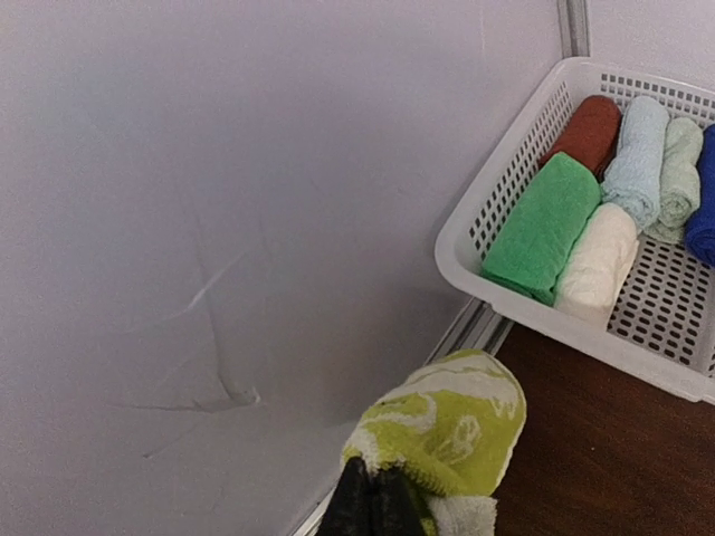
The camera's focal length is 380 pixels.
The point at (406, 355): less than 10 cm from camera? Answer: no
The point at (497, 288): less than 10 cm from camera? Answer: no
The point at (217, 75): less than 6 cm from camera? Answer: no
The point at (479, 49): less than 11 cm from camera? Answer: no
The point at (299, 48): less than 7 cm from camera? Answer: no
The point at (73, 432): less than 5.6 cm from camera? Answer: no
